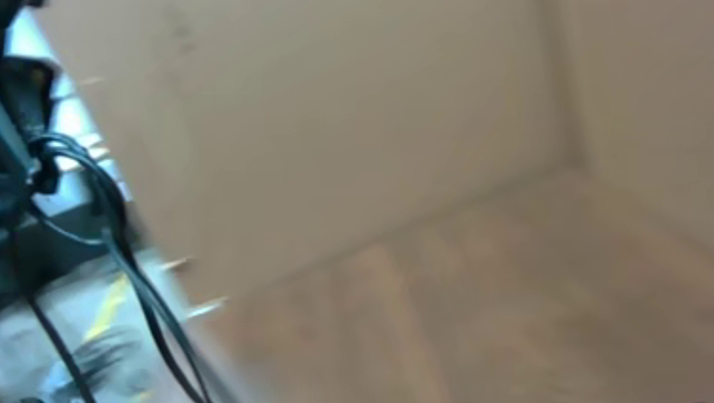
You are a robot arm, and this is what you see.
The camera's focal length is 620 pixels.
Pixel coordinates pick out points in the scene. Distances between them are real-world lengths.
**Question:** Based on this photo, what's the distance between the point at (386, 270) and the point at (481, 369)?
**Answer:** I get 12.6 inches.

**Question:** Estimate the camera's range to the point at (38, 187).
**Answer:** Estimated at 11.8 inches.

**Question:** Distance of the point at (198, 293) relative to the point at (538, 189)?
**Answer:** About 24.9 inches.

**Question:** Range to the point at (386, 270)?
**Answer:** Looks like 40.0 inches.

